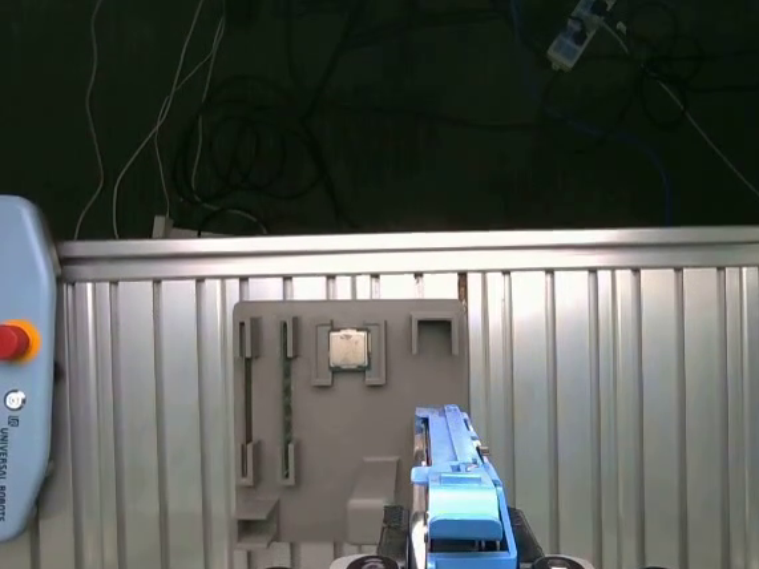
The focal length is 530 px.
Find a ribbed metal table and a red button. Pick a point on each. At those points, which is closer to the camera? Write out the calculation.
Ribbed metal table: at (665, 399), depth ~ 48.3 cm
Red button: at (12, 343), depth ~ 42.3 cm
Comparison: 42.3 < 48.3
Closer to the camera: red button
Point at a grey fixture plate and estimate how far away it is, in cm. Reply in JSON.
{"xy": [350, 419], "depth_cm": 47.1}
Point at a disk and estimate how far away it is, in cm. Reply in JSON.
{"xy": [420, 539], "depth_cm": 13.3}
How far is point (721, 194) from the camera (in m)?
1.324
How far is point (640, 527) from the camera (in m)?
0.482
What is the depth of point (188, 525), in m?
0.480
